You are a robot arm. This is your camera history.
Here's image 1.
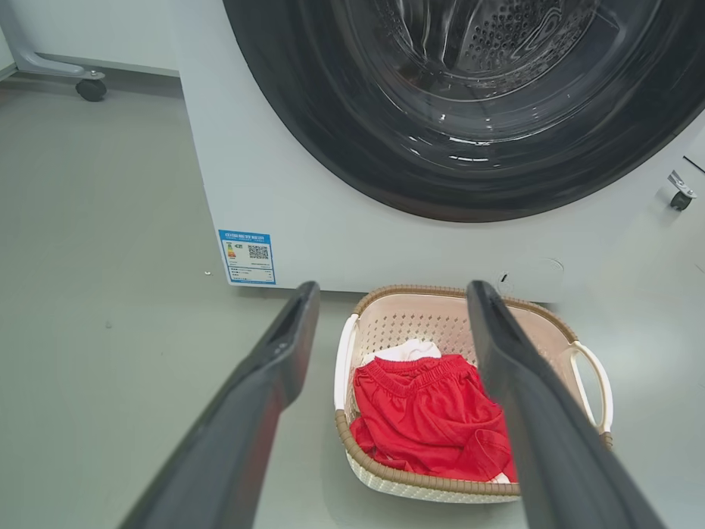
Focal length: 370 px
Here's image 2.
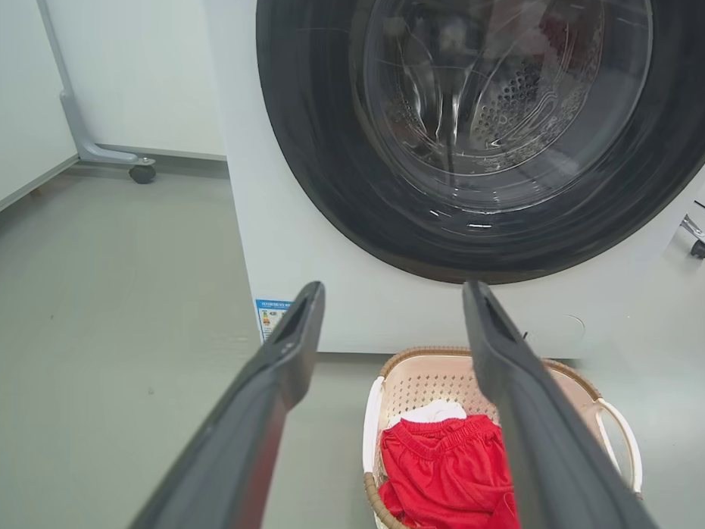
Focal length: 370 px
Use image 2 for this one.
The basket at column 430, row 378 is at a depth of 20.0 inches.
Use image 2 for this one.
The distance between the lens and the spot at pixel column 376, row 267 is 20.7 inches.
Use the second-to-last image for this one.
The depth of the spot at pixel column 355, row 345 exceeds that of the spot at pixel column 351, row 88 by 2.5 inches.
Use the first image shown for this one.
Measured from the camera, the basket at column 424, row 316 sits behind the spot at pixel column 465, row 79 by 3.2 inches.
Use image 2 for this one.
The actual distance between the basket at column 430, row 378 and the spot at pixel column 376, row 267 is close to 6.9 inches.
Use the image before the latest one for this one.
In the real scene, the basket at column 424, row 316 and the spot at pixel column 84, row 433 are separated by 17.5 inches, point to point.
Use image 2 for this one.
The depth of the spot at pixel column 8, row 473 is 19.0 inches.
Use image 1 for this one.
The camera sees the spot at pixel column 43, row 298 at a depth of 23.4 inches.
